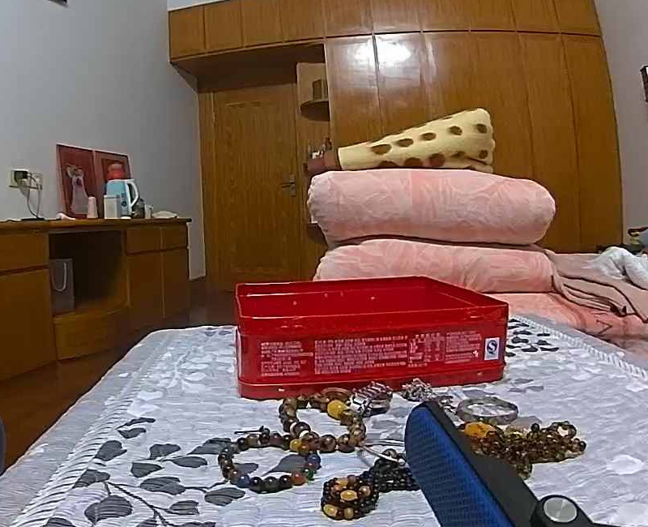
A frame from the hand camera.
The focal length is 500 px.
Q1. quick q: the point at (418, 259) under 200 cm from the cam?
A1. Yes.

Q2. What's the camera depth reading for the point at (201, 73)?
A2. I'd say 409 cm.

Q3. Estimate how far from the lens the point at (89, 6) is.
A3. Around 265 cm.

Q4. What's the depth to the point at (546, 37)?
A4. Roughly 330 cm.

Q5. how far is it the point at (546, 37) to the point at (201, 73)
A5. Roughly 295 cm in a straight line.

